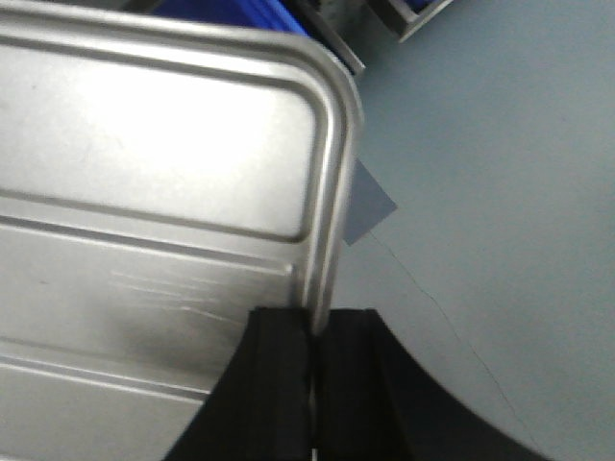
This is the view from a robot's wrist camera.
more remote of pixel (310, 315) and pixel (133, 365):
Pixel (133, 365).
more remote of pixel (289, 350) and pixel (175, 190):
Pixel (175, 190).
camera range to pixel (186, 119):
11.3cm.
camera-to-pixel (70, 98) distance:
11.5cm.
estimated 3D distance, pixel (70, 98) to pixel (133, 365):
7.4cm.
